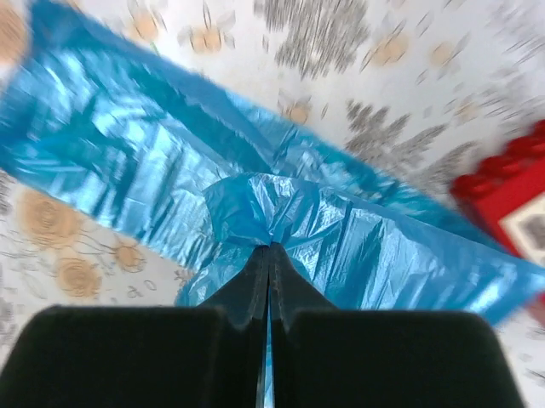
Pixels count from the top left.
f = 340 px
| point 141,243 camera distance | 20.5cm |
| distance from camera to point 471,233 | 17.8cm |
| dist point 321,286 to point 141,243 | 11.3cm |
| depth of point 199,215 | 19.3cm |
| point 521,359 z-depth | 20.5cm |
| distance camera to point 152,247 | 20.2cm |
